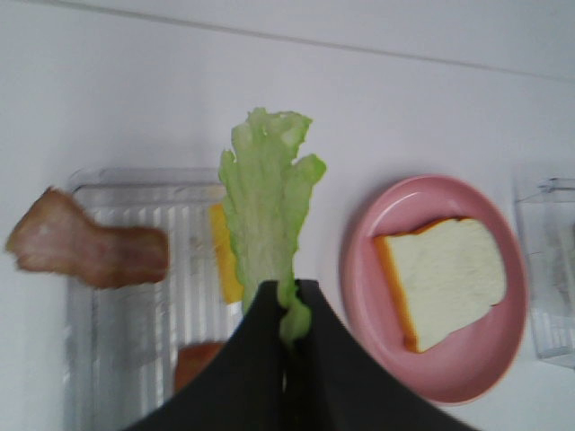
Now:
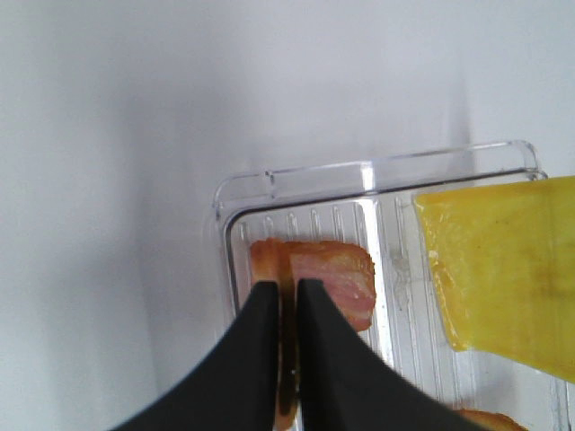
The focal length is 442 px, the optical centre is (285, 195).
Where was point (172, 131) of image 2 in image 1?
[56, 155]
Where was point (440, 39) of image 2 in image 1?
[229, 124]
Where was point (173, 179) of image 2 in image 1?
[53, 180]
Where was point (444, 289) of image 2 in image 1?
[221, 263]
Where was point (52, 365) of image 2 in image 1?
out of view
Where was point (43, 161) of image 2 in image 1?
out of view
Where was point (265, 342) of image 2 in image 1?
on the gripper
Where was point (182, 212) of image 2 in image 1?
hidden
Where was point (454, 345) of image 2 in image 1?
[226, 300]
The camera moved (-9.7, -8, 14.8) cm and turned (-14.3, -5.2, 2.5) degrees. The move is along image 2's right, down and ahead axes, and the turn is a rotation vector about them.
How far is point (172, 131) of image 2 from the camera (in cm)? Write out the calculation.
Match in image 1: (56, 155)
Lens distortion: small
Corrected for the turn = (56, 155) rotated by (14.3, 5.2, -2.5) degrees = (91, 53)
Shift in x = 91 − 172 = -81 px
Pixels from centre = 91 − 285 = -194 px
Depth = (focal length × move right − pixels from centre × move ahead) / shift = (442 × (-9.7) − (-194) × 14.8) / (-81) = (-4287.4 − (-2871.2)) / (-81) = -1416.2 / (-81) = 17.5 cm
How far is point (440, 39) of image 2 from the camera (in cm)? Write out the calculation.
Match in image 1: (229, 124)
Lens distortion: small
Corrected for the turn = (229, 124) rotated by (14.3, 5.2, -2.5) degrees = (261, 6)
Shift in x = 261 − 440 = -179 px
Pixels from centre = 261 − 285 = -24 px
Depth = (focal length × move right − pixels from centre × move ahead) / shift = (442 × (-9.7) − (-24) × 14.8) / (-179) = (-4287.4 − (-355.2)) / (-179) = -3932.2 / (-179) = 22.0 cm
